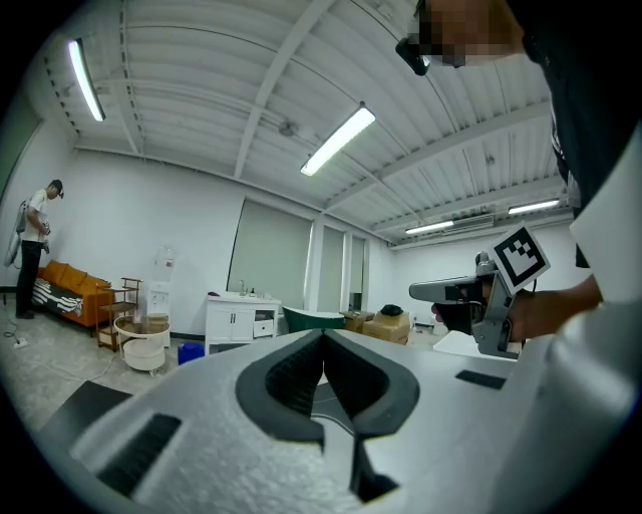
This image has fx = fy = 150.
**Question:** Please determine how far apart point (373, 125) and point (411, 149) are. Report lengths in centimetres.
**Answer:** 66.2

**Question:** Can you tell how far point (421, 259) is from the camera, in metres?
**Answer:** 4.428

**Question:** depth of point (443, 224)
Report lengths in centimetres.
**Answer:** 287.9

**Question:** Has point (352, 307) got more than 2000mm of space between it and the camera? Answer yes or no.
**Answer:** Yes

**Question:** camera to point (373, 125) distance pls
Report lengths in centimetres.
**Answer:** 144.4

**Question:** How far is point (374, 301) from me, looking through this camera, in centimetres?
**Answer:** 433.5

